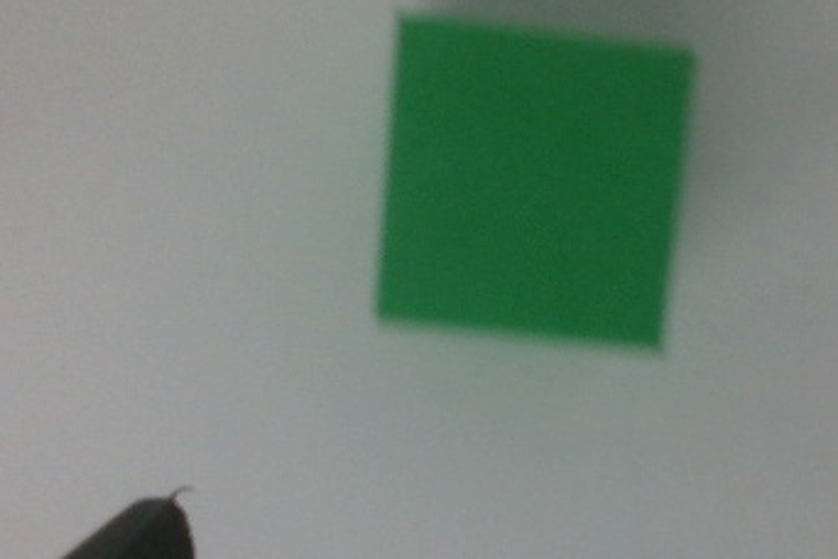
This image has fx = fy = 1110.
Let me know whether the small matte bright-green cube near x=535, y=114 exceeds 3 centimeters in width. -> Yep.
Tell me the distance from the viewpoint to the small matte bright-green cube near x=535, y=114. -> About 178 millimeters.
